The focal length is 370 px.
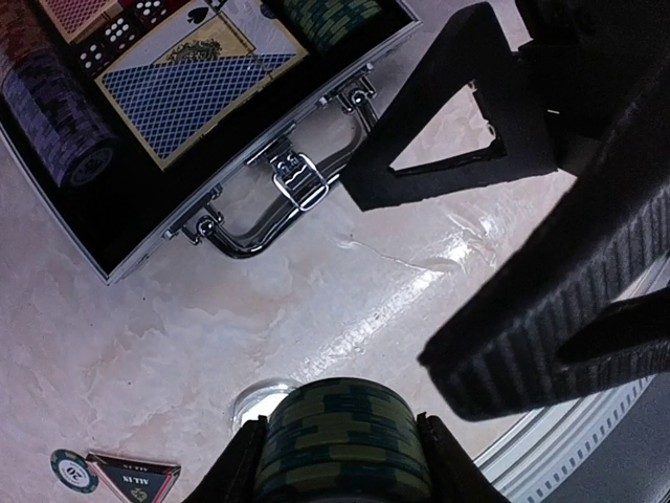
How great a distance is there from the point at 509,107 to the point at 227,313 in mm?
169

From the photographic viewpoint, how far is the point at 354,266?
206mm

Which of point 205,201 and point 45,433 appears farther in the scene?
point 45,433

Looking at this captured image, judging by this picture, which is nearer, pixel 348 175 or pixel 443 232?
pixel 348 175

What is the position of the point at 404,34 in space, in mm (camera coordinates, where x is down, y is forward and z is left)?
(-109, 161, -34)

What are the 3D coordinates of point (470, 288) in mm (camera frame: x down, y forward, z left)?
(23, 222, -85)

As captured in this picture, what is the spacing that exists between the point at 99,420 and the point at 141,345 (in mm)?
70

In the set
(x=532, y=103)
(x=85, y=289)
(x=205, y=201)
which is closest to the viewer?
(x=532, y=103)

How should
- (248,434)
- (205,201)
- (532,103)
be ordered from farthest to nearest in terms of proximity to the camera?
(205,201) → (532,103) → (248,434)

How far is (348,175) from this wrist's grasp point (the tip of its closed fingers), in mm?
77

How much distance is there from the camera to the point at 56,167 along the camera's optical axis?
131mm

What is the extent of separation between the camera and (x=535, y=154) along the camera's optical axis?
0.380ft

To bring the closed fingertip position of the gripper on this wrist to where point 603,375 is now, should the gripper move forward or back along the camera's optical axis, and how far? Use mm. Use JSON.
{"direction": "back", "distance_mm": 52}

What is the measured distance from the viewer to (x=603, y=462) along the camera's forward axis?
0.282 m

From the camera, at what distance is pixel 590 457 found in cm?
27.4

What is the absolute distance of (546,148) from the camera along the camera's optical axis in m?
0.115

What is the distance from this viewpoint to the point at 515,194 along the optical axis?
0.219 metres

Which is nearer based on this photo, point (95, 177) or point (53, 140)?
point (53, 140)

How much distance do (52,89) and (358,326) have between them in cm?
20.6

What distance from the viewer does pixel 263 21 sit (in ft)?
0.508

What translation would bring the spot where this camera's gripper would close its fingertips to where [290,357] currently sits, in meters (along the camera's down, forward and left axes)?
(0.010, 0.112, 0.027)

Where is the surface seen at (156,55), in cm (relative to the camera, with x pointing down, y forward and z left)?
(-9.6, 14.7, 8.7)

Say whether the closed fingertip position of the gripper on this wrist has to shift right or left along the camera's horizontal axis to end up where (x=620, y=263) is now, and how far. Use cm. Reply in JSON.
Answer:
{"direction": "right", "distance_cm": 3.2}

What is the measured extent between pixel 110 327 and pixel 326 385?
164 millimetres

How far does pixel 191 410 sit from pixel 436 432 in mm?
172

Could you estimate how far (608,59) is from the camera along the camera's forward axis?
0.066 meters

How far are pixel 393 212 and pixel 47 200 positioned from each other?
0.603 feet
